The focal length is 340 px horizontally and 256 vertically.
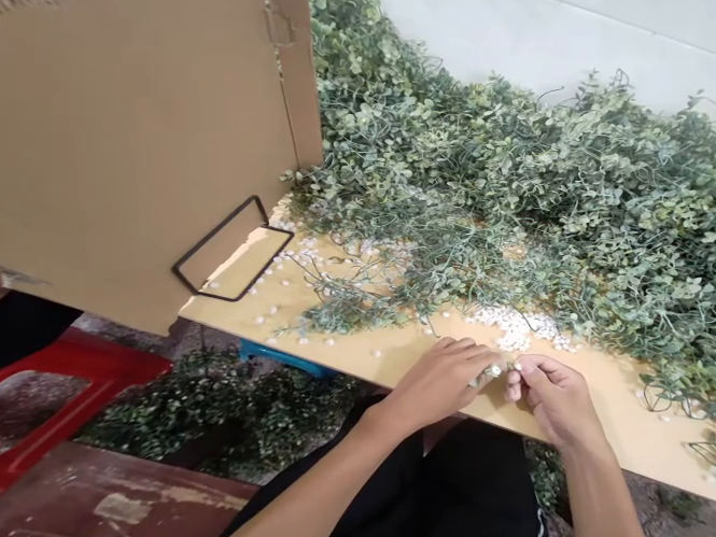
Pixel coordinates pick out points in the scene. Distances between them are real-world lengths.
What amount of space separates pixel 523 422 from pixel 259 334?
0.330 metres

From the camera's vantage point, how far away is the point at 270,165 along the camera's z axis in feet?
1.576

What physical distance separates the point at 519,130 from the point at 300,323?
50.3 cm

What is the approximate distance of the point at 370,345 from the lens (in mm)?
431

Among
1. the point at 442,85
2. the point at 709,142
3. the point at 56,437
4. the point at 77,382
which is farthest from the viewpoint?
the point at 77,382

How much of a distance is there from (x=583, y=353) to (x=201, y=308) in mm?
494

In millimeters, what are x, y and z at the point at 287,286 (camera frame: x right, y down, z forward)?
(-83, 29, 487)

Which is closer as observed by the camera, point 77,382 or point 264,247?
point 264,247

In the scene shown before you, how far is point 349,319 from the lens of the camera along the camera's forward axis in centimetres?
43.4

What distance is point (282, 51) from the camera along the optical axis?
0.350 m

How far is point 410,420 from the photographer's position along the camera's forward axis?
34.8 centimetres

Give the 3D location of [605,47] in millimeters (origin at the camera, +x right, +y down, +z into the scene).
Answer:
(368, -445, 402)

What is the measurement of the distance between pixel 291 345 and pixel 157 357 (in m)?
0.960

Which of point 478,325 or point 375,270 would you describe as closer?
point 478,325

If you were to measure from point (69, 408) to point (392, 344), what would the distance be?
3.024 feet

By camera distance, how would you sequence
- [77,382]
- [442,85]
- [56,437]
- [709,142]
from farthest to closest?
[77,382]
[56,437]
[442,85]
[709,142]

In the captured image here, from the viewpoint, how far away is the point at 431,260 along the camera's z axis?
44.6cm

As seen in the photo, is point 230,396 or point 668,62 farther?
point 230,396

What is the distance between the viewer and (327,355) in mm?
433

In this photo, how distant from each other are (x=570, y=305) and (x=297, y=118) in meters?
0.490

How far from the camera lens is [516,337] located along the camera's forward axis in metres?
0.432

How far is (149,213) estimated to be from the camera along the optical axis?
0.439m

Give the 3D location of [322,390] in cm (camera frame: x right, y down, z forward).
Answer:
(-8.3, 46.5, 110.2)
